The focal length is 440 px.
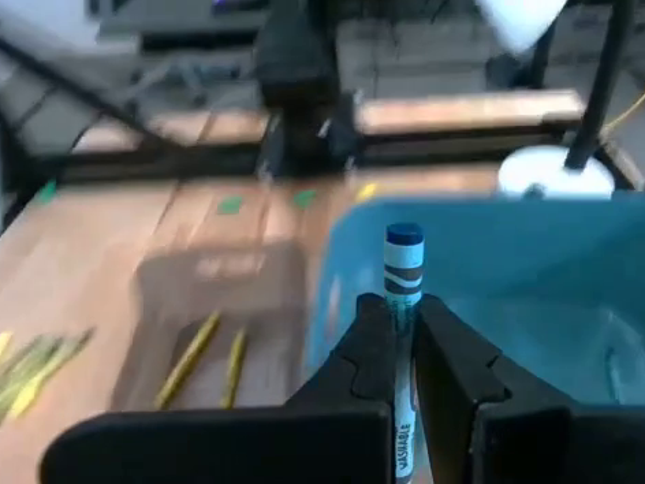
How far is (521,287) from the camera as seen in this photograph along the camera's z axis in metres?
0.374

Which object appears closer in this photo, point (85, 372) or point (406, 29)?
point (85, 372)

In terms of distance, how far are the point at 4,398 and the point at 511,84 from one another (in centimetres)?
254.8

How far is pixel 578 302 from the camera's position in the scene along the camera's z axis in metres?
0.369

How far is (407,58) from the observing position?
2787mm

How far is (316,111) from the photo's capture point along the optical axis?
526 mm

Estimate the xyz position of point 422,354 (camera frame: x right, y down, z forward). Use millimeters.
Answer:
(20, 22, 85)

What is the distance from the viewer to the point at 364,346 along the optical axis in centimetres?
7.6

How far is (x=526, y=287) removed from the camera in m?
0.373

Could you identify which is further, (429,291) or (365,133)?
(365,133)

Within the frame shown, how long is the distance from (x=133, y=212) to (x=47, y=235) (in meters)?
0.096

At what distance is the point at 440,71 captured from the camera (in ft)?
8.499

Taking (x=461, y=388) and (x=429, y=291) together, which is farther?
(x=429, y=291)

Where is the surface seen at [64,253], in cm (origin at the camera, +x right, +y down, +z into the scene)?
(-28.4, 1.3, 52.6)

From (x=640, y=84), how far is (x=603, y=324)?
259.0 cm

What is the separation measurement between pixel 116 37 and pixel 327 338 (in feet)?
2.810

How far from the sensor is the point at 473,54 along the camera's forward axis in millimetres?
2721

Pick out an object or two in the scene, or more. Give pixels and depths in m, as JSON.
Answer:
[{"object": "blue crayon", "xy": [402, 254], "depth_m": 0.093}]
